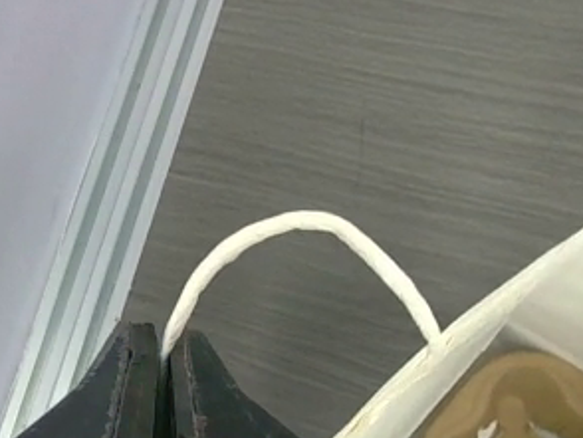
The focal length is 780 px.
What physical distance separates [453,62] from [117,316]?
26.6 cm

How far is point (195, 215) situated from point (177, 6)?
0.165 metres

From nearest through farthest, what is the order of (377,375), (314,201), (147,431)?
(147,431), (377,375), (314,201)

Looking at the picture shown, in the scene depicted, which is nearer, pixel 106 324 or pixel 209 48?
pixel 106 324

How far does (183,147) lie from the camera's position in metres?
0.511

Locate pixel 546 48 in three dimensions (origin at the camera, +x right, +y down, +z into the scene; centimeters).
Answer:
(15.5, -10.5, 51.1)

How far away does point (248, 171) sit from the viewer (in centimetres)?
50.3

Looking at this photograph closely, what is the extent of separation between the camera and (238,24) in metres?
0.532

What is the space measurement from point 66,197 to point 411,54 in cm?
24.8

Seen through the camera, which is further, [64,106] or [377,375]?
[64,106]

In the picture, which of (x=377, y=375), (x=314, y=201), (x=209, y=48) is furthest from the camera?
(x=209, y=48)

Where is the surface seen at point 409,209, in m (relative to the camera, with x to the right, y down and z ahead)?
(0.070, -0.006, 0.489)

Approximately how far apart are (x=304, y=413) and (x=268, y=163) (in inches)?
6.19

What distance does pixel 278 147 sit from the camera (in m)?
0.506

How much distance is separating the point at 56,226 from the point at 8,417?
5.24 inches

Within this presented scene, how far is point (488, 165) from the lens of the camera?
19.44 inches

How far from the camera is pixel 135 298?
1.596 feet

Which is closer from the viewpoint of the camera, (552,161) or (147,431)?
(147,431)

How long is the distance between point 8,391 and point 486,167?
1.120ft

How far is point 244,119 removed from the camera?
20.19 inches

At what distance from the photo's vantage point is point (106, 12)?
52.3 centimetres

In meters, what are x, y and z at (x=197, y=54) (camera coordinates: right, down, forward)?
(-0.065, -0.112, 0.530)

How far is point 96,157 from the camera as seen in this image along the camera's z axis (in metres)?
0.541
